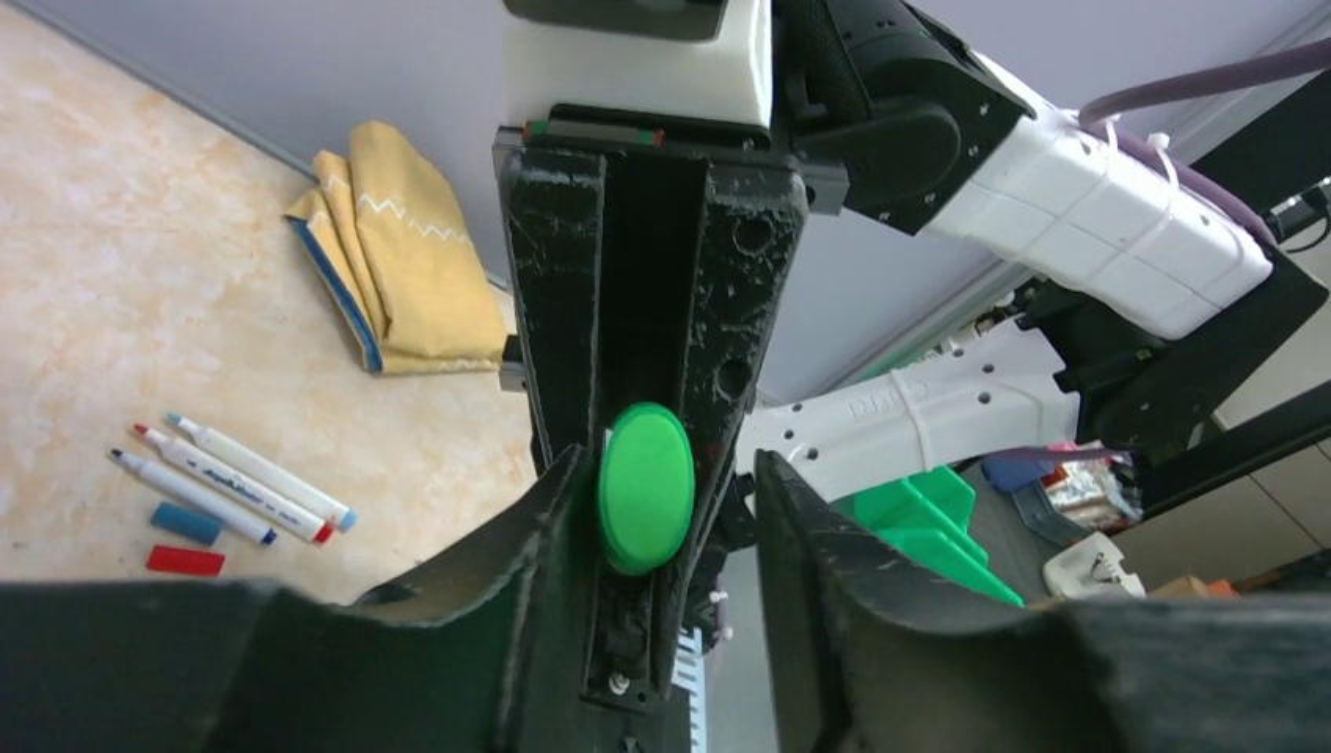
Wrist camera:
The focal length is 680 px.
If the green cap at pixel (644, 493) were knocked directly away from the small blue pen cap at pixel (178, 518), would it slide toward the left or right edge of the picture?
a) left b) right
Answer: b
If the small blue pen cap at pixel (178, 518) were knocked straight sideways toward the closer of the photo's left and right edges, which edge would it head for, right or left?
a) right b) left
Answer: b
